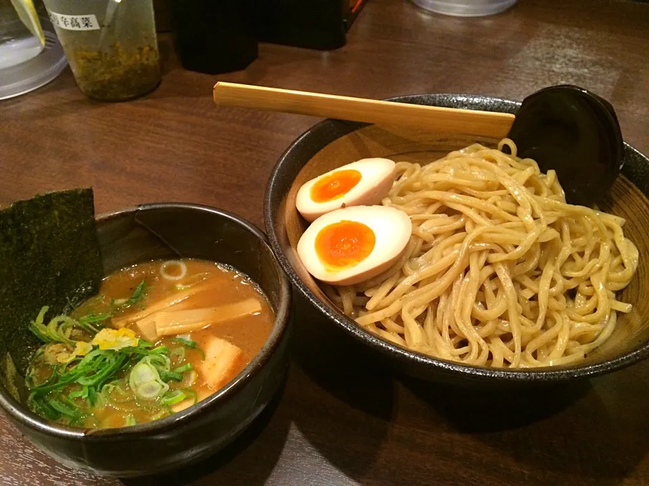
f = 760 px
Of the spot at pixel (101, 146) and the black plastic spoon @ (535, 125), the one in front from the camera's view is the black plastic spoon @ (535, 125).
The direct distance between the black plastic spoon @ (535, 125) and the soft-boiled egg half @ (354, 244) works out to 125 mm.
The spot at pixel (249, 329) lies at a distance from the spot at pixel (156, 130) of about 220 mm.
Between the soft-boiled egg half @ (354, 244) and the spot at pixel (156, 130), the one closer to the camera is the soft-boiled egg half @ (354, 244).
